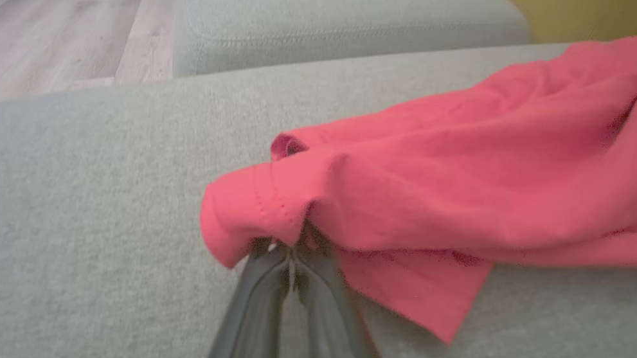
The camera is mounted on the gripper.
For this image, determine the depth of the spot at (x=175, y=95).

222 millimetres.

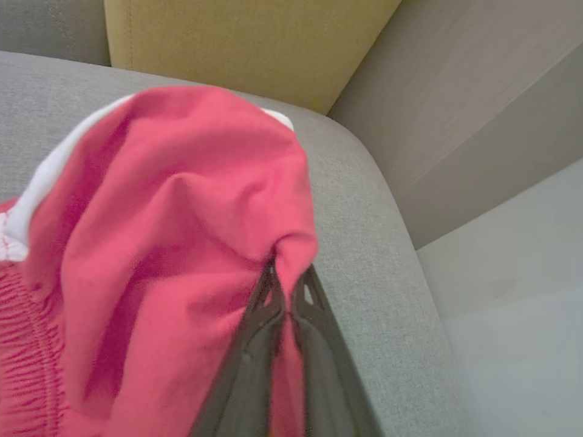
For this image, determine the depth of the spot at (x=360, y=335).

206 millimetres.

